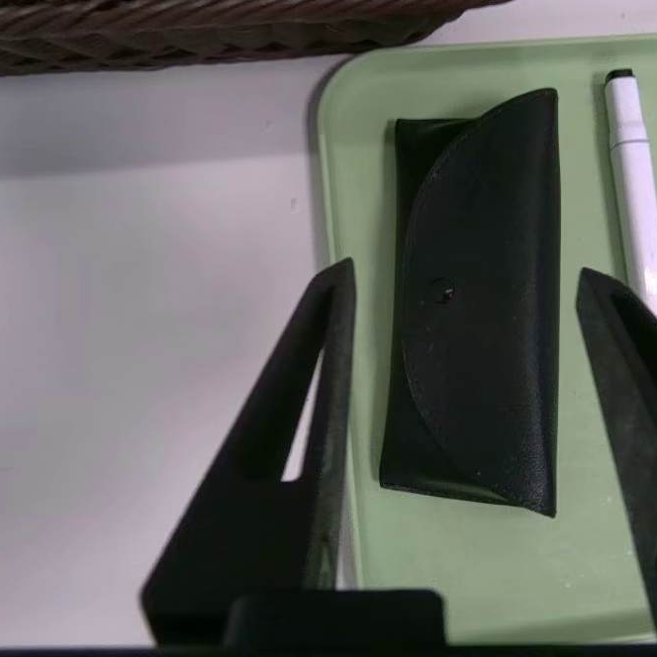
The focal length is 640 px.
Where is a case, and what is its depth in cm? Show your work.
Pixel: (478, 301)
Edge pixels: (467, 500), (475, 118)
Size in pixels = √((475 - 467)² + (500 - 118)²) = 382 px
Real size ≈ 15.6 cm
Depth = focal length × real size / size in pixels = 640 × 15.6 / 382 = 26.1 cm
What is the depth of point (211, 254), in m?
0.287
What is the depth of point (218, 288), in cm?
28.4
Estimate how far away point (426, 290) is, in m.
0.254
